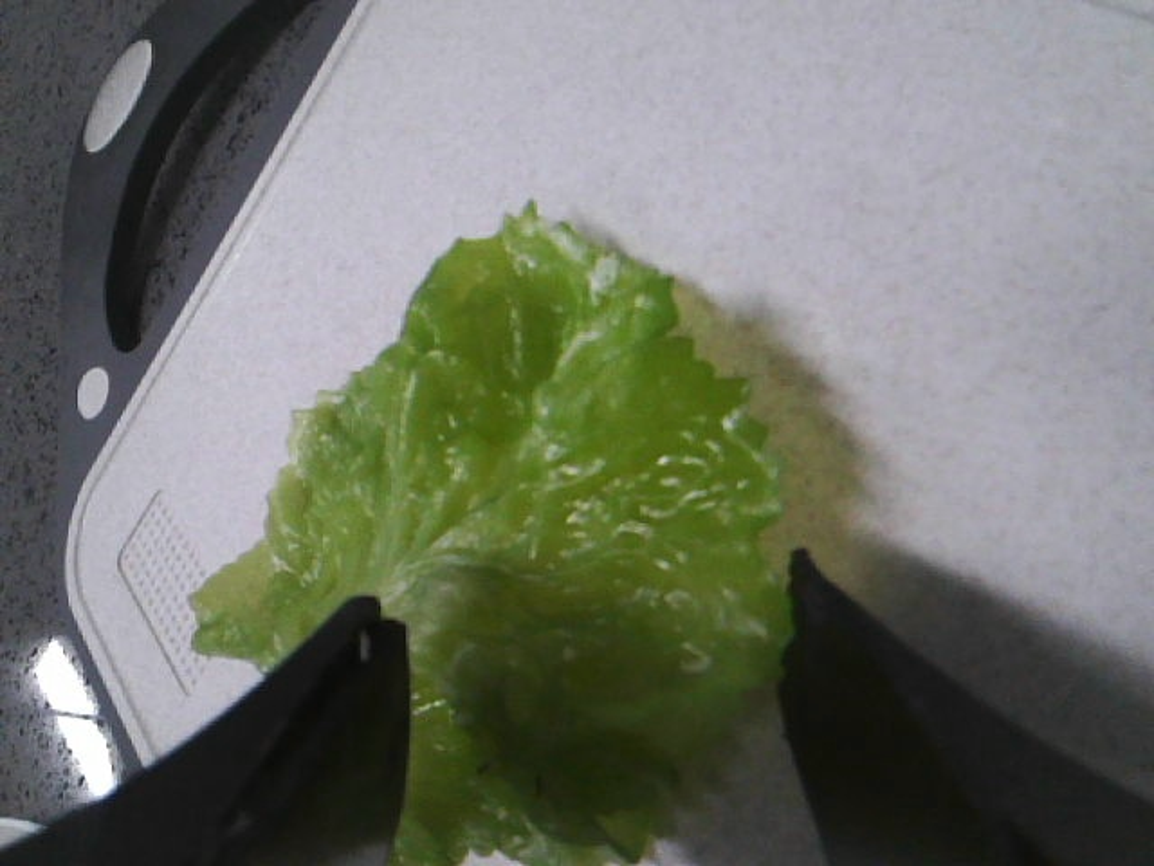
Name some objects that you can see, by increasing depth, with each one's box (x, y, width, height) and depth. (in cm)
- green lettuce leaf: [193, 206, 597, 660], 12.9 cm
- white cutting board: [69, 0, 1085, 758], 13.3 cm

